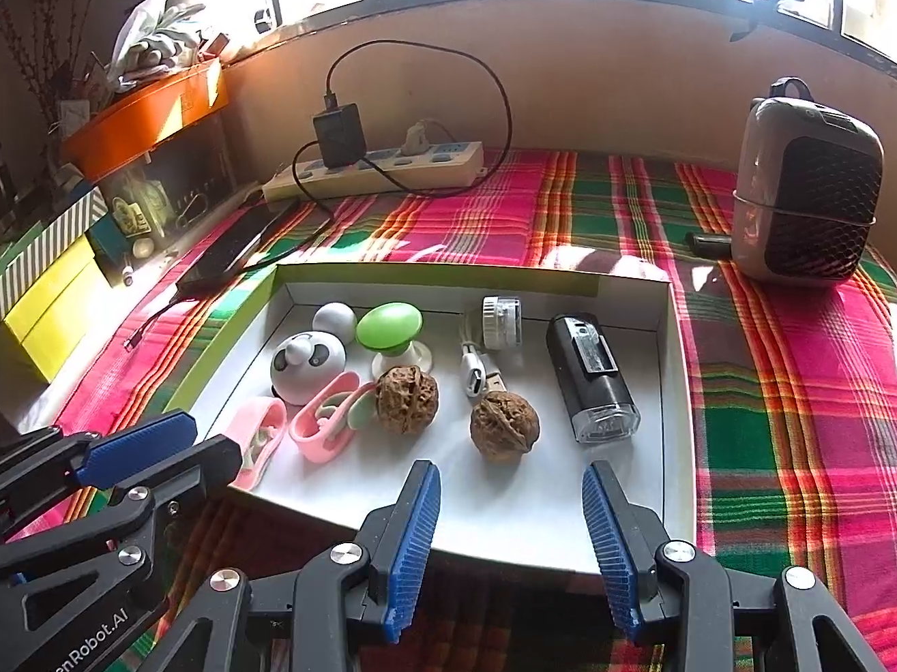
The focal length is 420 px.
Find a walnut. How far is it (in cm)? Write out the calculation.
Pixel: (406, 394)
Edge pixels: (403, 366), (409, 432)
Apparent span = √((409 - 403)² + (432 - 366)²) = 66 px
Real span ≈ 2.9 cm
Distance from the camera = focal length × real span / apparent span = 420 × 2.9 / 66 = 18.5 cm
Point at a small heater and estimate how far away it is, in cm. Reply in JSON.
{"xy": [811, 163], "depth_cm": 18.1}
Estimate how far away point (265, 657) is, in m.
0.06
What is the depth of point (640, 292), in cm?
20.7
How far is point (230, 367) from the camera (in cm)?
20.7
